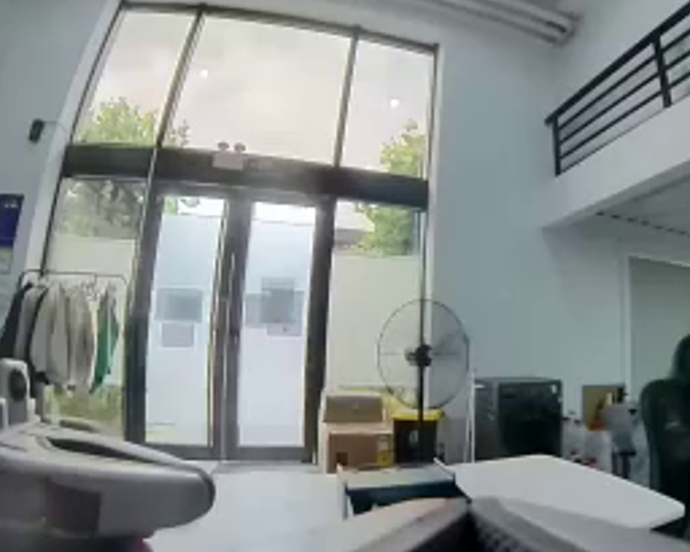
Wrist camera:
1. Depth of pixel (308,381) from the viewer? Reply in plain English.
The camera sees pixel (308,381) at a depth of 376 cm.
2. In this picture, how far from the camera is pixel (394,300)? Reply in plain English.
Seen from the camera, pixel (394,300) lies at a depth of 398 cm.
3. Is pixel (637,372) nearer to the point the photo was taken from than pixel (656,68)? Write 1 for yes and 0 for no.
0
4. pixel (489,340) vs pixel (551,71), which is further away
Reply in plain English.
Comparing pixel (489,340) with pixel (551,71), the object at greater depth is pixel (551,71).
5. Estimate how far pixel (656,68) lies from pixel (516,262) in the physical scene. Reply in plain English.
The 3D distance between pixel (516,262) and pixel (656,68) comes to 228 cm.
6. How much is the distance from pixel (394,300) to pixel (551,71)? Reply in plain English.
Pixel (394,300) and pixel (551,71) are 347 cm apart.
